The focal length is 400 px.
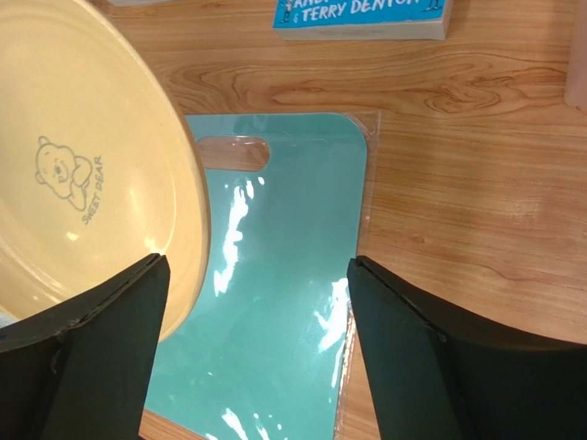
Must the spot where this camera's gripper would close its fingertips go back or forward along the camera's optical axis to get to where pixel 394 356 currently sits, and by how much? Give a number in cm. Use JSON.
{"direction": "back", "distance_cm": 4.6}

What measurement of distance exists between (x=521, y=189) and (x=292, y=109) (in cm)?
17.7

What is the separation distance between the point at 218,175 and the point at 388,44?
0.177m

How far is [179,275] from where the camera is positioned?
0.600ft

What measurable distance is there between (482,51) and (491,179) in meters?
0.086

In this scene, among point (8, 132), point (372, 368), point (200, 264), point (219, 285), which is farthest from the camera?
point (219, 285)

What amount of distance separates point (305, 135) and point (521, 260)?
17.6cm

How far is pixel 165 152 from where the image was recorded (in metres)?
0.167

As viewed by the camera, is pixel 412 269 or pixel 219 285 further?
pixel 219 285

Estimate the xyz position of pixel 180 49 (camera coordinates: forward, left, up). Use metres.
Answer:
(0.383, 0.113, 0.170)

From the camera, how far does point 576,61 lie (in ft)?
0.772

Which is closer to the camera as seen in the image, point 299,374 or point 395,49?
point 395,49

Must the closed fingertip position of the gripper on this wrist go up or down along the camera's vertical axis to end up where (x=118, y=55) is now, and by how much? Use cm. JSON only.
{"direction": "up", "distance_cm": 8.1}

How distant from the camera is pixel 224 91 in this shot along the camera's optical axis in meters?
0.360

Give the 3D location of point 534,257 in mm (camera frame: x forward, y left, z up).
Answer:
(261, -151, -24)

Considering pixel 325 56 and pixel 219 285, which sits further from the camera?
pixel 219 285

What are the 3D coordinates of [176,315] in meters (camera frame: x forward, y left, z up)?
(0.180, 0.055, -0.045)

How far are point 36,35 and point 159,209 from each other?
0.297ft

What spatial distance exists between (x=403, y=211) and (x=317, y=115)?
103 mm

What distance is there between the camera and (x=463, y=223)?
0.911ft

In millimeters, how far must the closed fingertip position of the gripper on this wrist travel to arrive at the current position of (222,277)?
219

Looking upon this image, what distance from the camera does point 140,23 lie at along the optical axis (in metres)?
0.407

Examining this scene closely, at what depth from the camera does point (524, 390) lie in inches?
2.15

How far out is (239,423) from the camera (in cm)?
34.9

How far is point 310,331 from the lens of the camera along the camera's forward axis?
1.057 feet

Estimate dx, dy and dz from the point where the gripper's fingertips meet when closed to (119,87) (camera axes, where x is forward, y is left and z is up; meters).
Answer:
(0.010, 0.058, 0.072)

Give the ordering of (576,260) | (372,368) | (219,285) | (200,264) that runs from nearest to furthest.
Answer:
(372,368)
(200,264)
(576,260)
(219,285)
